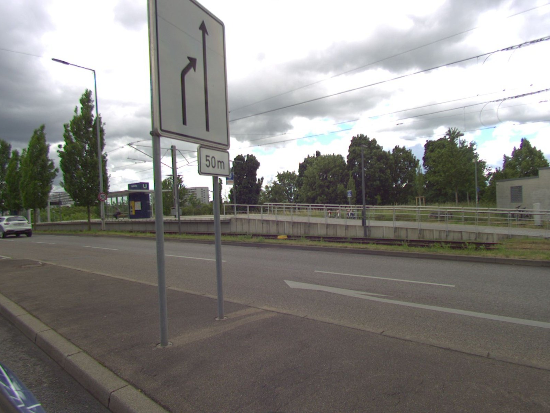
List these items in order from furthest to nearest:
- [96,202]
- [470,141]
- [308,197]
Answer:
1. [308,197]
2. [470,141]
3. [96,202]

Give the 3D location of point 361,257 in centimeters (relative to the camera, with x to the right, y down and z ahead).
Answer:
(258, 146, 1018)

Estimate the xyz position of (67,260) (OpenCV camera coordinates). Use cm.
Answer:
(-681, 171, 1134)

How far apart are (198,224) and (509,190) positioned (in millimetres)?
26226

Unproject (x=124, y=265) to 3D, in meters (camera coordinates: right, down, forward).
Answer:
(-4.28, 1.63, 9.82)

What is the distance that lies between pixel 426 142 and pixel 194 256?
40.5m

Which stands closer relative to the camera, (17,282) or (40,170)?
(17,282)

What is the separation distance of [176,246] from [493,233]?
13.5m

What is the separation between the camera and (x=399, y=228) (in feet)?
55.6

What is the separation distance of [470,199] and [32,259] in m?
41.1

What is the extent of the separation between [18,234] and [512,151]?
5068cm

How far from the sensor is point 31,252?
13798mm

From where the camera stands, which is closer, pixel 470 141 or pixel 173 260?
pixel 173 260

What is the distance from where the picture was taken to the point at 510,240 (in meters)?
13.7

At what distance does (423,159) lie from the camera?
137ft

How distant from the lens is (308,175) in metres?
45.3

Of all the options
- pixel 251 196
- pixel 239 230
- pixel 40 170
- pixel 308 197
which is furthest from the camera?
pixel 251 196

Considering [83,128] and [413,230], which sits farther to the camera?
[83,128]

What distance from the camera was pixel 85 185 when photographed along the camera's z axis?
25169mm

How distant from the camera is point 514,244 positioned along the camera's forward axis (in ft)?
40.3

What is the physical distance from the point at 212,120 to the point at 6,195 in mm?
40866

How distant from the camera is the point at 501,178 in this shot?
1395 inches

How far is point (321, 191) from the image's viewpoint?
142ft
